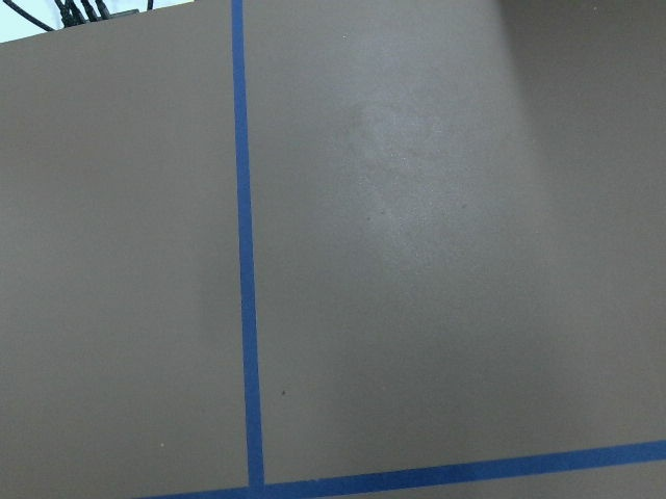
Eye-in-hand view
From pixel (230, 203), how far is pixel (376, 409)? [centimeters] Just the number.
18.0
How far is pixel (230, 203) from me, looking through this camera? [centimeters] Just the number.
36.1
Give me the range from the camera to pixel (226, 423). [centimeters] Just the number.
31.0
Pixel (376, 409) or pixel (150, 239): which one is farther away from the camera?
pixel (150, 239)
